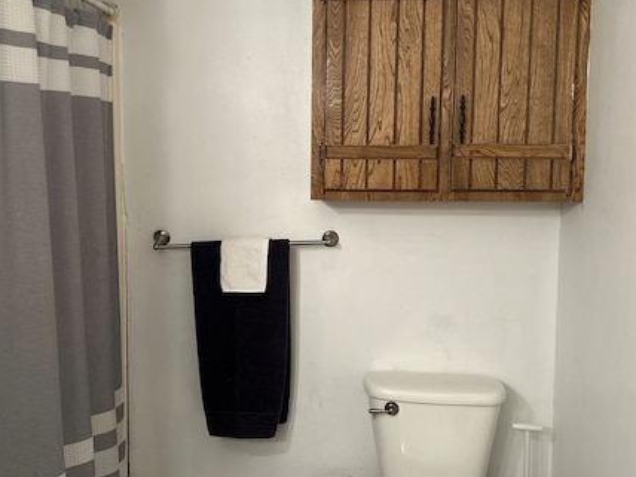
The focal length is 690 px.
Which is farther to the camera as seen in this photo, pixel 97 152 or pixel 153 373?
pixel 153 373

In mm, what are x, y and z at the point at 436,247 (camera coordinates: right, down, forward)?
(404, 30, 2409)

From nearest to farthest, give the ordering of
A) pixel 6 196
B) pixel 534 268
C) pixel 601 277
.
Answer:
pixel 6 196 → pixel 601 277 → pixel 534 268

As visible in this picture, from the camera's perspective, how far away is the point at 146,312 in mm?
2515

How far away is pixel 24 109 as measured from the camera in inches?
66.1

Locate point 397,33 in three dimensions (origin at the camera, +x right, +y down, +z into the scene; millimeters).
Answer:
(244, -633, 2148)

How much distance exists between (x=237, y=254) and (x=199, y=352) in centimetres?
37

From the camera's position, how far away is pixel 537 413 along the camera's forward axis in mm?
2452

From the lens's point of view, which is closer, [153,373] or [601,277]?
[601,277]

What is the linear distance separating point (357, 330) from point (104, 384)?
873 mm

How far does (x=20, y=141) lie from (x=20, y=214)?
0.18m

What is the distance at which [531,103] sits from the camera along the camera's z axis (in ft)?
7.07

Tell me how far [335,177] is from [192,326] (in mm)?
783

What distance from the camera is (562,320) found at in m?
2.35

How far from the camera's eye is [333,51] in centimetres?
216

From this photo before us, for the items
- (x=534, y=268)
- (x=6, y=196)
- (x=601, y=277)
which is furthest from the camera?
(x=534, y=268)

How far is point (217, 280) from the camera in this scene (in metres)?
2.37

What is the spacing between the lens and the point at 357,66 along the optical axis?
7.11ft

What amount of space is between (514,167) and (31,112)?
4.61ft

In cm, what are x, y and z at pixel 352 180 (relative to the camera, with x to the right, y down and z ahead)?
(11, -18, 221)

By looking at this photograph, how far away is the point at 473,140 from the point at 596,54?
421 millimetres

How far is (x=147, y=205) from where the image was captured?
2477 mm

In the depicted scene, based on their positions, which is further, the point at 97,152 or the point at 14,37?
the point at 97,152
